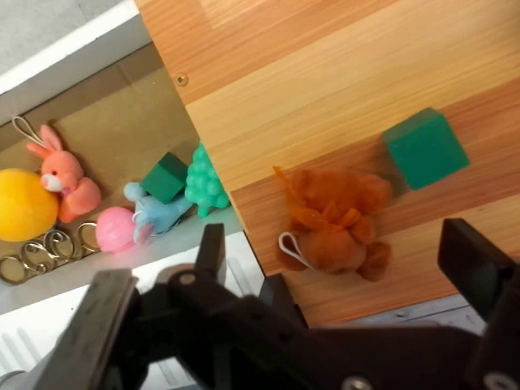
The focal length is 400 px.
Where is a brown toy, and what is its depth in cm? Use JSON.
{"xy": [329, 239], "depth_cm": 21.2}
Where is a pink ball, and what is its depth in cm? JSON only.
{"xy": [115, 228], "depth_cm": 34.7}
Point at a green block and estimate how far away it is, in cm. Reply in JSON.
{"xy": [429, 152], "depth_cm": 18.6}
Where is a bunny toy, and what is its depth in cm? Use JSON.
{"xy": [66, 176], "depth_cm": 34.4}
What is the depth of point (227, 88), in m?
0.227
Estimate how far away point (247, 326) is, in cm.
8.6
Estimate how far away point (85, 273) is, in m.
0.333
